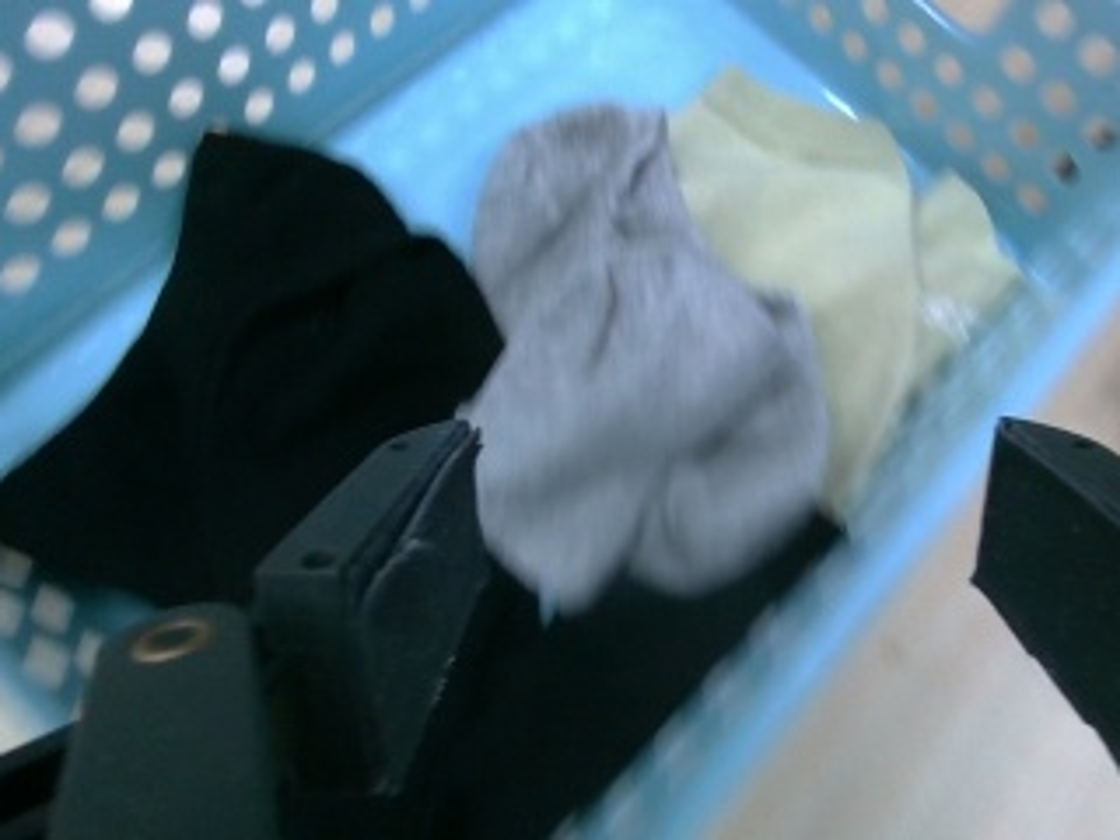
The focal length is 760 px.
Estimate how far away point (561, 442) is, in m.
0.188
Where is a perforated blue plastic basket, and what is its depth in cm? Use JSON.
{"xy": [1076, 103], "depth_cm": 20.9}
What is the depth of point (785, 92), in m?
0.259
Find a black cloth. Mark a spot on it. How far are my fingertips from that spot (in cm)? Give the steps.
Where the fingertips would meet: at (723, 470), depth ≈ 11.4 cm
Black cloth: at (320, 341), depth ≈ 20.0 cm
Forward = object depth - fingertip depth = 20.0 - 11.4 = 8.6 cm
Right of the fingertips ≈ -9.9 cm
Down from the fingertips ≈ -2.8 cm
Total distance = √(forward² + right² + down²) = √(8.6² + (-9.9)² + (-2.8)²) = 13.4 cm
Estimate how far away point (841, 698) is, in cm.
21.4
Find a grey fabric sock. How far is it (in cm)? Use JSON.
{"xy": [649, 411], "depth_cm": 18.6}
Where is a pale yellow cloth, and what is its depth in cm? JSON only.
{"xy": [796, 180], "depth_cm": 23.6}
